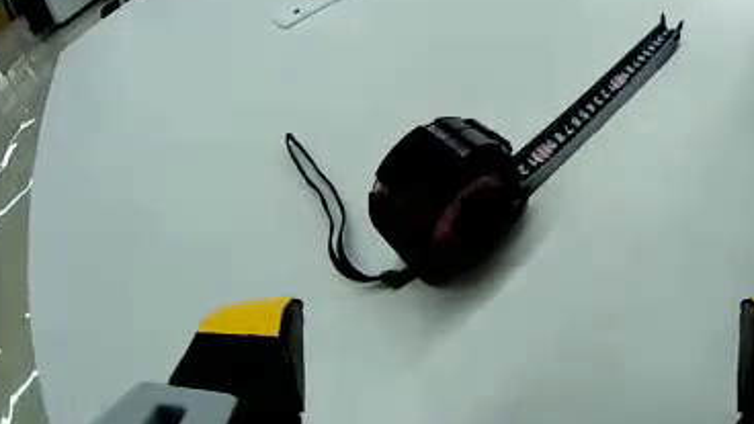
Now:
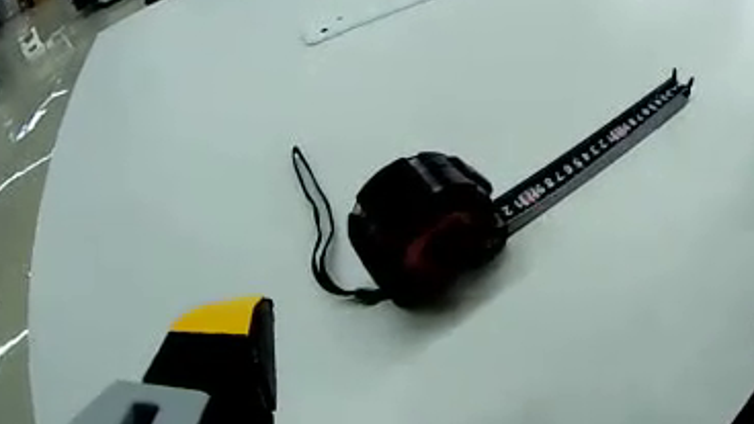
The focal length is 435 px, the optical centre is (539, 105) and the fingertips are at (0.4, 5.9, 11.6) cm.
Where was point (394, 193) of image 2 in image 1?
[416, 164]
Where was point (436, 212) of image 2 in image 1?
[464, 177]
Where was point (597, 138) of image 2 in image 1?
[598, 88]
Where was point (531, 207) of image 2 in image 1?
[546, 164]
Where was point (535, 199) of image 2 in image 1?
[549, 155]
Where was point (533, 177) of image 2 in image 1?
[543, 133]
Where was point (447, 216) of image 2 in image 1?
[474, 180]
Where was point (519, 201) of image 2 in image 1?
[533, 159]
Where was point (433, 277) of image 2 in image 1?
[462, 248]
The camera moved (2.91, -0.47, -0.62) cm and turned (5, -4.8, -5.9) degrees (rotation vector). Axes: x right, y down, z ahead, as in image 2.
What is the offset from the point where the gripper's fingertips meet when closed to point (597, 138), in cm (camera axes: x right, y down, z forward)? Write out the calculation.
Match in image 1: (598, 88)
Lens distortion: small
Without the rotation = (598, 88) rotated by (-5, 4.8, 5.9) degrees = (635, 134)
Disparity in x = 635 - 597 = 38 px
Pixels from centre = 635 - 539 = 96 px
Depth = (focal length * move right - pixels from centre * move ahead) / disparity = (435 * 2.91 - 96 * (-0.62)) / 38 = (1265.85 - (-59.52)) / 38 = 1325.37 / 38 = 34.9 cm
Right of the camera = (x - centre x) * depth / focal length = (597 - 539) * 34.9 / 435 = 4.7 cm
Down from the camera = (y - centre y) * depth / focal length = (138 - 105) * 34.9 / 435 = 2.6 cm
Offset = (right, down, depth) - fingertips = (4.7, 2.6, 34.9) - (0.4, 5.9, 11.6) = (4.3, -3.3, 23.3) cm
Is that point where the fingertips would close? no
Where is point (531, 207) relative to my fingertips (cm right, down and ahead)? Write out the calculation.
Match in image 1: (546, 164)
Lens distortion: small
Without the rotation = (546, 164) rotated by (-5, 4.8, 5.9) degrees = (575, 206)
Disparity in x = 575 - 531 = 44 px
Pixels from centre = 575 - 539 = 36 px
Depth = (focal length * move right - pixels from centre * move ahead) / disparity = (435 * 2.91 - 36 * (-0.62)) / 44 = (1265.85 - (-22.32)) / 44 = 1288.17 / 44 = 29.3 cm
Right of the camera ≈ -0.5 cm
Down from the camera ≈ 7.1 cm
Offset = (right, down, depth) - fingertips = (-0.5, 7.1, 29.3) - (0.4, 5.9, 11.6) = (-0.9, 1.2, 17.7) cm
Is that point where the fingertips would close? no
